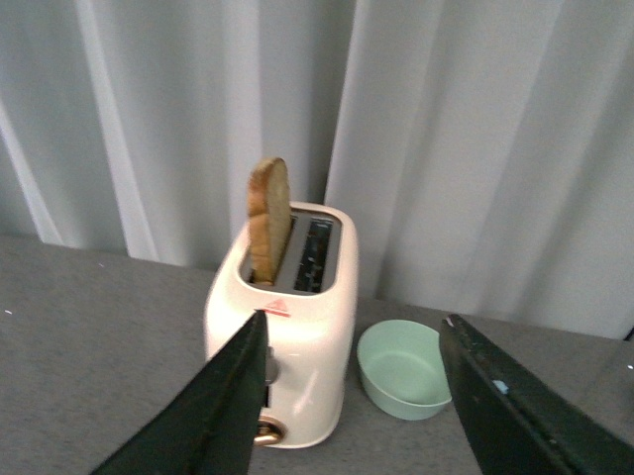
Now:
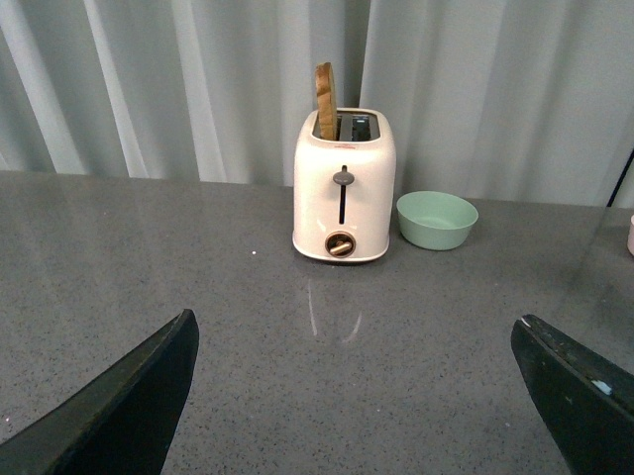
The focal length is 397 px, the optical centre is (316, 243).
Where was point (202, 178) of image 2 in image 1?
[130, 251]
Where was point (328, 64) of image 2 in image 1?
[271, 167]
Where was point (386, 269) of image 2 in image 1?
[331, 455]
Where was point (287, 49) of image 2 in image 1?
[233, 119]
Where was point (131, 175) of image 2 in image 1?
[42, 239]
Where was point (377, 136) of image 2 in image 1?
[331, 277]
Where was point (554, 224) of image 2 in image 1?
[563, 369]
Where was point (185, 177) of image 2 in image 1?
[111, 248]
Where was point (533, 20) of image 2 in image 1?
[561, 115]
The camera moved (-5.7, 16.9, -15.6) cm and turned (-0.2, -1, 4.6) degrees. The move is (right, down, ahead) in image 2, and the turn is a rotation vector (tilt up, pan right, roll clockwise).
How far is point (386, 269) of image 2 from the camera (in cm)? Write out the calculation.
In image 1: (331, 455)
Lens distortion: small
Corrected for the turn = (331, 455) rotated by (0.2, 1, -4.6) degrees = (355, 451)
Parallax in y = 451 - 269 = 182 px
Pixels from centre = 451 - 243 = 208 px
Depth = (focal length * move down - pixels from centre * move ahead) / parallax = (397 * 16.9 - 208 * (-15.6)) / 182 = (6709.3 - (-3244.8)) / 182 = 9954.1 / 182 = 54.7 cm
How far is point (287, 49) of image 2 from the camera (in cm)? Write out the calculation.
In image 1: (233, 119)
Lens distortion: small
Corrected for the turn = (233, 119) rotated by (0.2, 1, -4.6) degrees = (230, 125)
Parallax in y = 125 - 49 = 76 px
Pixels from centre = 125 - 243 = -118 px
Depth = (focal length * move down - pixels from centre * move ahead) / parallax = (397 * 16.9 - (-118) * (-15.6)) / 76 = (6709.3 - 1840.8) / 76 = 4868.5 / 76 = 64.1 cm
